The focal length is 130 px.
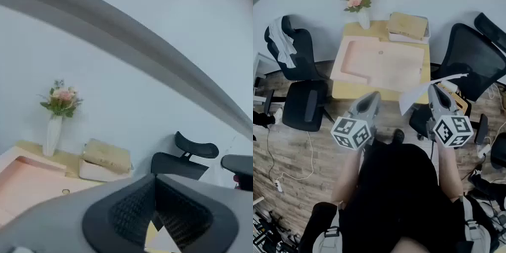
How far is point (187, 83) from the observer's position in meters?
0.839

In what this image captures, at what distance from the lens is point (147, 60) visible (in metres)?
0.719

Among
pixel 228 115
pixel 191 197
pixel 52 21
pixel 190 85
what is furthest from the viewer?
pixel 228 115

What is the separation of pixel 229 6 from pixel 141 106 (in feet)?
3.867

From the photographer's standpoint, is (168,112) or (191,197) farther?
(168,112)

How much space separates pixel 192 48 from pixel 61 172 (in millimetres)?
930

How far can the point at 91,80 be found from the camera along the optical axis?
67.6 centimetres

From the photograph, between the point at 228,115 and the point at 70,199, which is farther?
the point at 228,115

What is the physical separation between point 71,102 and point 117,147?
336mm

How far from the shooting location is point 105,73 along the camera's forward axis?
68.5 cm

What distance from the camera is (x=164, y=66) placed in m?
0.759

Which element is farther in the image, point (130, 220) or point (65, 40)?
point (65, 40)

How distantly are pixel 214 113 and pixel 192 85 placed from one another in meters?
0.425

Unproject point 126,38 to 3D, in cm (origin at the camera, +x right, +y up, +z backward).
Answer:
(-2.0, 50.6, -64.7)

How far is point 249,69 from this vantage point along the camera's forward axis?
834 millimetres

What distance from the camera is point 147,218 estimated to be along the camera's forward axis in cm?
9.7

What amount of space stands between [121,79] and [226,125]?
122.5 centimetres

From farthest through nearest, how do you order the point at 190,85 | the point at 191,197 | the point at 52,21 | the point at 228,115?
1. the point at 228,115
2. the point at 190,85
3. the point at 52,21
4. the point at 191,197

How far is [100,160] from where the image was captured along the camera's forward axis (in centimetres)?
57.9

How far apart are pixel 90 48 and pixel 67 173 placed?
2.054 feet

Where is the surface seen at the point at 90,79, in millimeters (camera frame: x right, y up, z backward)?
(-199, 247, -674)

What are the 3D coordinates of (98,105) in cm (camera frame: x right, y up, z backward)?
(-15.9, 11.7, -72.6)

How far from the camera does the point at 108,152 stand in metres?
0.641
